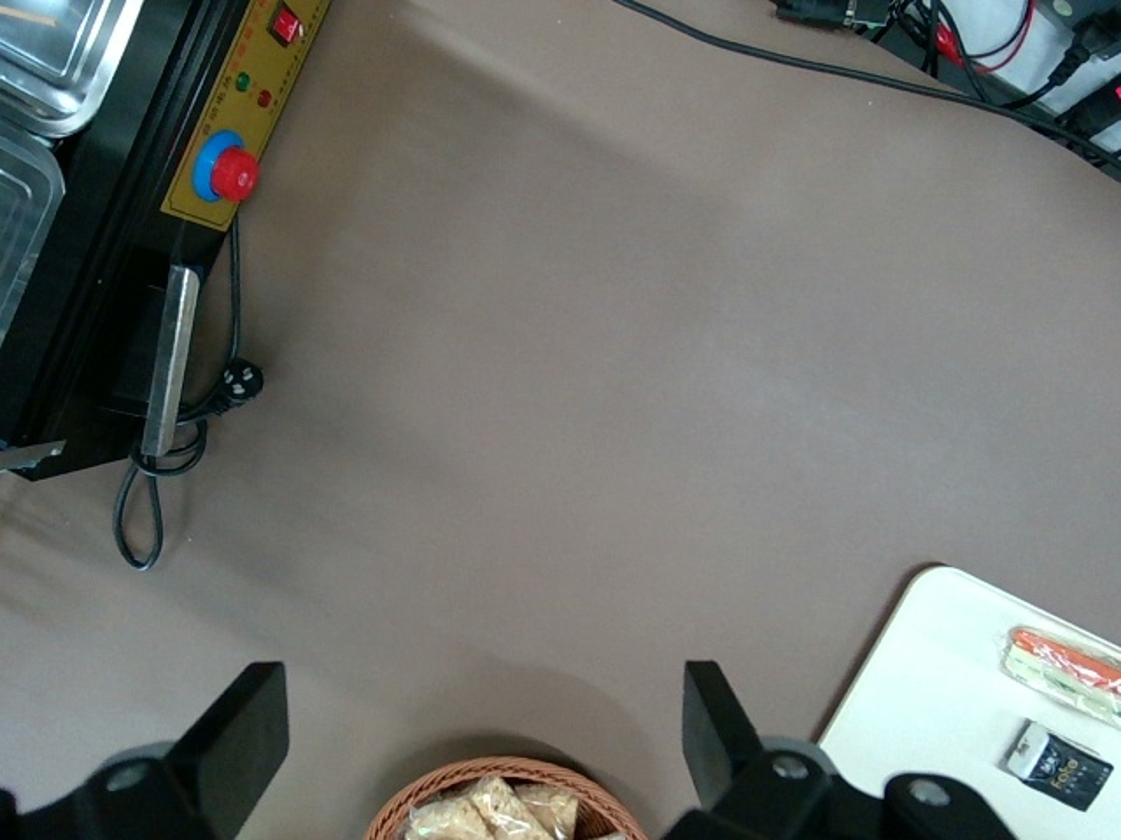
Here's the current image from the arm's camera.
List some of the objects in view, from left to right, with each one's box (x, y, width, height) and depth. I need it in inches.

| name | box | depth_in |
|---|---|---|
| black machine | [0, 662, 1014, 178] | 4.1 |
| black machine | [0, 0, 329, 480] | 16.5 |
| brown wicker basket | [366, 756, 282, 84] | 23.4 |
| plastic-wrapped snack | [515, 784, 63, 56] | 23.0 |
| white tray | [821, 567, 300, 273] | 24.2 |
| plastic-wrapped snack | [1004, 626, 117, 102] | 23.2 |

